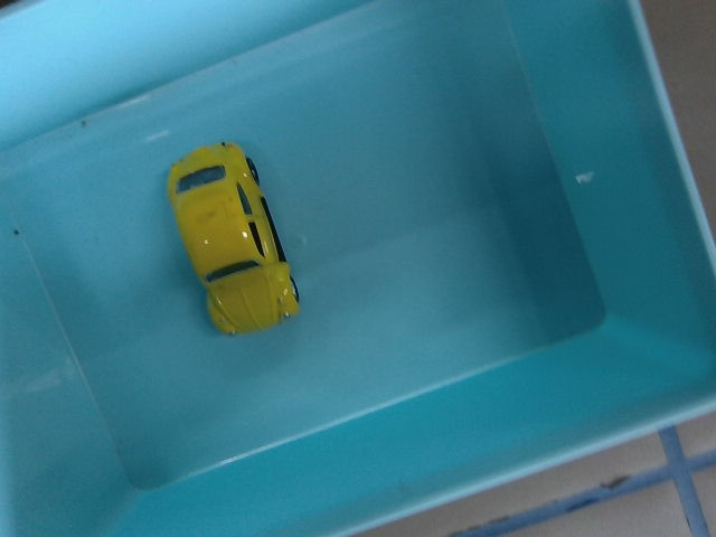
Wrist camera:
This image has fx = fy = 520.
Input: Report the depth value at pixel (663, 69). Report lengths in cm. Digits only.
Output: 29.0
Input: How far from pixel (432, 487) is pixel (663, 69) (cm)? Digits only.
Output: 25.8
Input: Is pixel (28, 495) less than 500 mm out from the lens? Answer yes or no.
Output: yes
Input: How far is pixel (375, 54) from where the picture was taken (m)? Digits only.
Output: 0.289
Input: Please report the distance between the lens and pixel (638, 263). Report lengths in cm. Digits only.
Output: 24.7
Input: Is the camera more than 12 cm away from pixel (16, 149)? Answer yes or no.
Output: yes
